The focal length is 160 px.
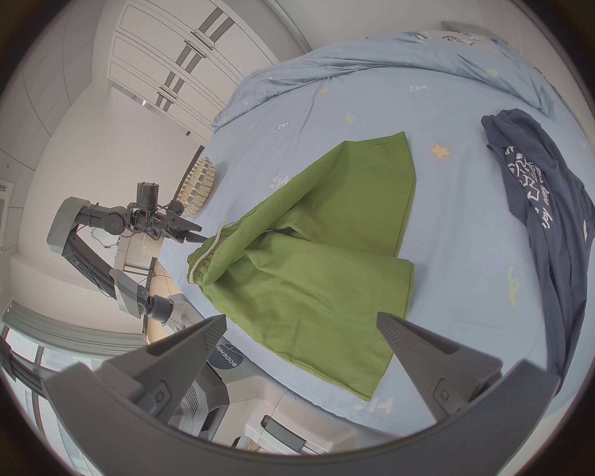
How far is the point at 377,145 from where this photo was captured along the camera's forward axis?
234 mm

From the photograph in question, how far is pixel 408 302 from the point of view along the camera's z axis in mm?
134

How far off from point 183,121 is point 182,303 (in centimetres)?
215.9

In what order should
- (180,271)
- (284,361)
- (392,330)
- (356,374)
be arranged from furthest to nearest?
(180,271)
(284,361)
(356,374)
(392,330)

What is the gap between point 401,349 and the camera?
6.5 cm

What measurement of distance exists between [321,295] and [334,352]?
0.090m

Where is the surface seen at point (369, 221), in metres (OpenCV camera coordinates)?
(0.108, -0.026, 0.226)

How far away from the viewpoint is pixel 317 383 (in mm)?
191

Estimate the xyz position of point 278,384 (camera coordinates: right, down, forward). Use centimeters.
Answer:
(-3.3, 25.7, 22.2)

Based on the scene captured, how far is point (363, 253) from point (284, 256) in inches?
4.56

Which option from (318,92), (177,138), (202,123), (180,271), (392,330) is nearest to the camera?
(392,330)

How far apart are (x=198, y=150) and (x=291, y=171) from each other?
3.920 meters

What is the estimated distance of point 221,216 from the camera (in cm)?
46.4

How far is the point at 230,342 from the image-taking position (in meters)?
0.304

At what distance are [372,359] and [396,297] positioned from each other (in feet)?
0.309

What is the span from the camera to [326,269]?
0.192 metres

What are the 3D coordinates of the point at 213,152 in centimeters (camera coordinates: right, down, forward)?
(-45.0, -46.5, 75.0)

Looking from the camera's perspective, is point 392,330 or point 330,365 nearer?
point 392,330

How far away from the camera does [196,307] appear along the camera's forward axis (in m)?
0.415

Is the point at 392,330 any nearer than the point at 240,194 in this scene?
Yes

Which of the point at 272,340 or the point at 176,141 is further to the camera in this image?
the point at 176,141

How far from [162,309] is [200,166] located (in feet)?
1.986

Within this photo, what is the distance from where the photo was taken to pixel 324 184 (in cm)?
28.3
